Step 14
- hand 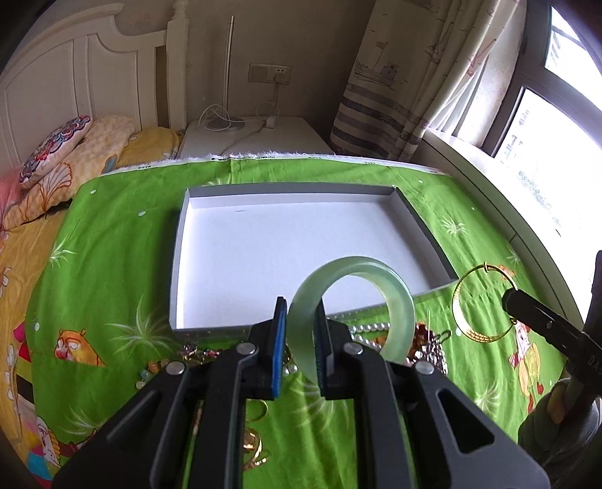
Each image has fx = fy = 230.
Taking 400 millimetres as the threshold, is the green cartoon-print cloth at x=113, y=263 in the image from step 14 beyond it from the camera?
no
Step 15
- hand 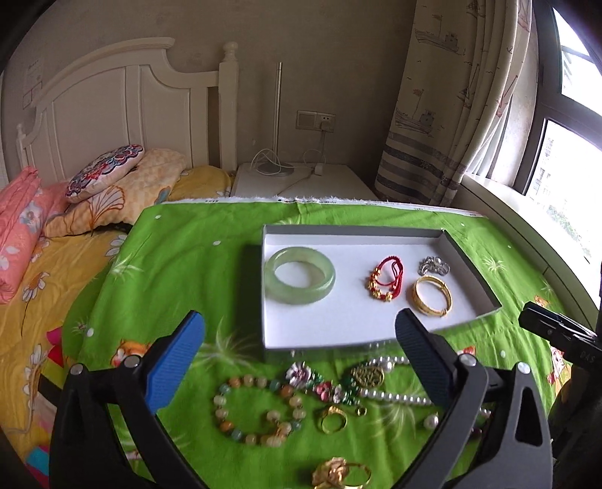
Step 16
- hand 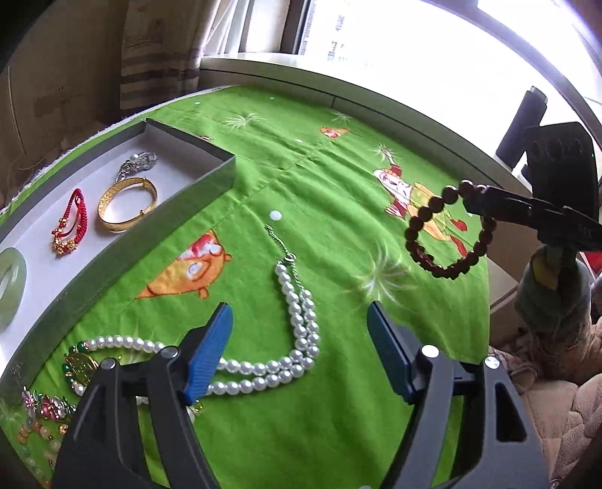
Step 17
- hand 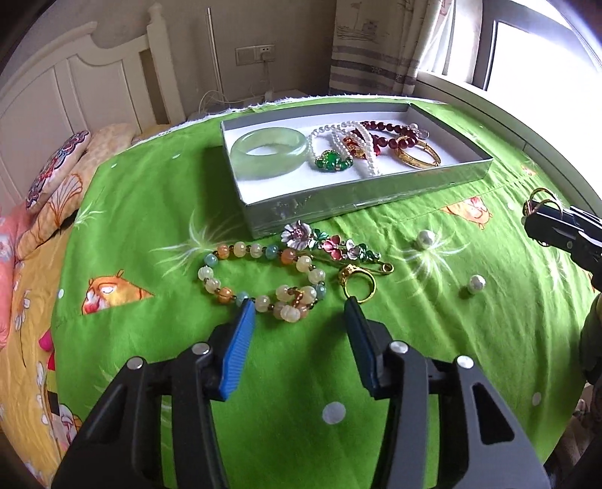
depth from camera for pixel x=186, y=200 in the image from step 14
around 234 millimetres
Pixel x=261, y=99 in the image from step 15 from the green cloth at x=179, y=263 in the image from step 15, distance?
around 846 millimetres
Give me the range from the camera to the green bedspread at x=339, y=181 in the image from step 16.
around 234 millimetres
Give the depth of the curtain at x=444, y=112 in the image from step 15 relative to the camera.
around 593 millimetres
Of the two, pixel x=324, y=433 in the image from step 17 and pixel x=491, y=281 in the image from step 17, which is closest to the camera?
pixel x=324, y=433 in the image from step 17
